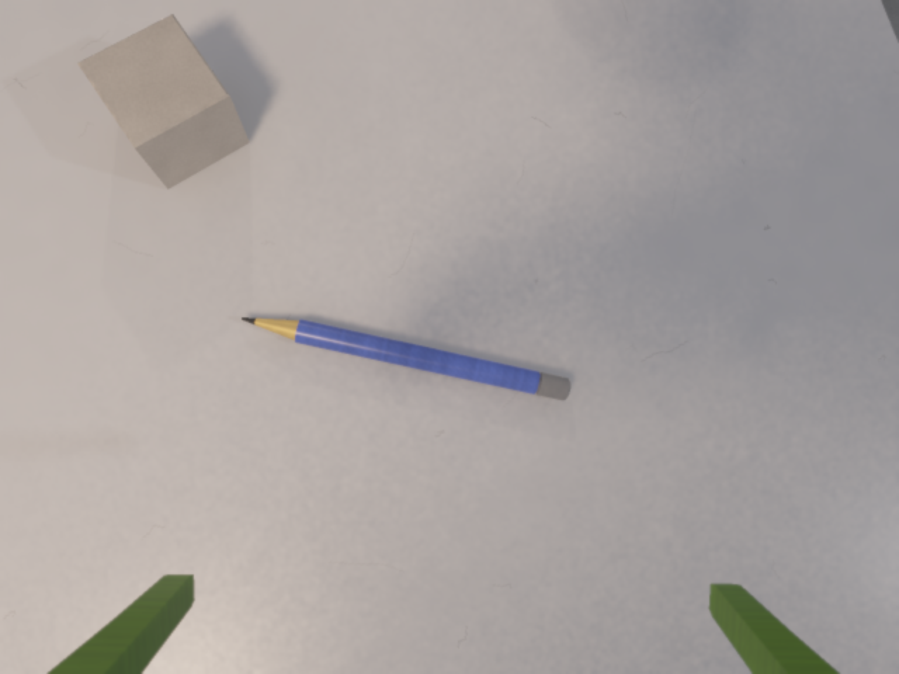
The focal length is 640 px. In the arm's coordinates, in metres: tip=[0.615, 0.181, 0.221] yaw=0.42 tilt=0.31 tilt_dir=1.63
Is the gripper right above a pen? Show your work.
Pen: at (417, 357)
Where the gripper would land: (415, 520)
Offset right in the picture ≈ -0.001 m
Offset up in the picture ≈ 0.062 m
Picture right, in the arm's axes = (cos(yaw), sin(yaw)) = (cos(0.42), sin(0.42)) = (0.913, 0.408)
Picture up, in the arm's axes = (-sin(yaw), cos(yaw)) = (-0.408, 0.913)
Move = offset right * picture right + offset up * picture up = -0.001 * (0.913, 0.408) + 0.062 * (-0.408, 0.913) = (-0.026, 0.056) m
Target = tip + move = (0.615, 0.181) + (-0.026, 0.056) = (0.589, 0.237) m
Length of the move = sqrt((-0.026)^2 + 0.056^2) = 0.062 m
Lined up (within 0.02 m)? 0.062 >= 0.02, so no
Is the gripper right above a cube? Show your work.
Cube: at (166, 100)
Where the gripper would land: (415, 520)
Offset right in the picture ≈ -0.093 m
Offset up in the picture ≈ 0.145 m
Picture right, in the arm's axes = (cos(yaw), sin(yaw)) = (cos(0.42), sin(0.42)) = (0.913, 0.408)
Picture up, in the arm's axes = (-sin(yaw), cos(yaw)) = (-0.408, 0.913)
Move = offset right * picture right + offset up * picture up = -0.093 * (0.913, 0.408) + 0.145 * (-0.408, 0.913) = (-0.144, 0.094) m
Target = tip + move = (0.615, 0.181) + (-0.144, 0.094) = (0.471, 0.275) m
Length of the move = sqrt((-0.144)^2 + 0.094^2) = 0.172 m
Lined up (within 0.02 m)? 0.172 >= 0.02, so no
